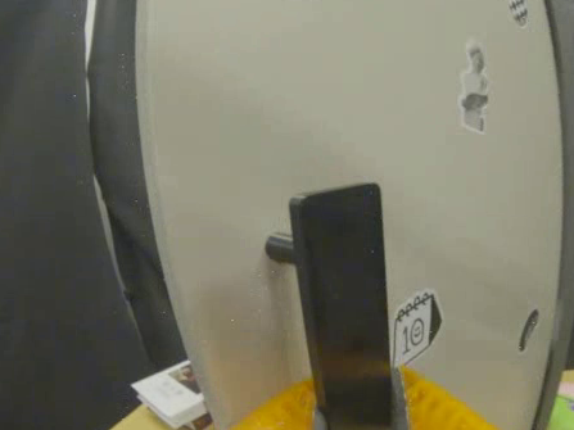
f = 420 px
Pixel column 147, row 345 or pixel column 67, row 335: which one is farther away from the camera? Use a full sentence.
From the camera's viewpoint, the farther of pixel column 147, row 345 and pixel column 67, row 335 is pixel column 147, row 345.
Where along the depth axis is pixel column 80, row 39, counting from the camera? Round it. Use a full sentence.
Relative to the camera, pixel column 80, row 39 sits at a depth of 102 cm.
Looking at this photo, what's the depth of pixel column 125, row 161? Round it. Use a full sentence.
Relative to the camera, pixel column 125, row 161 sits at a depth of 109 cm.
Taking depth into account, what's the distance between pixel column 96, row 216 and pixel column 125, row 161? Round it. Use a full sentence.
The straight-line distance between pixel column 96, row 216 and pixel column 125, row 161 is 19 cm.
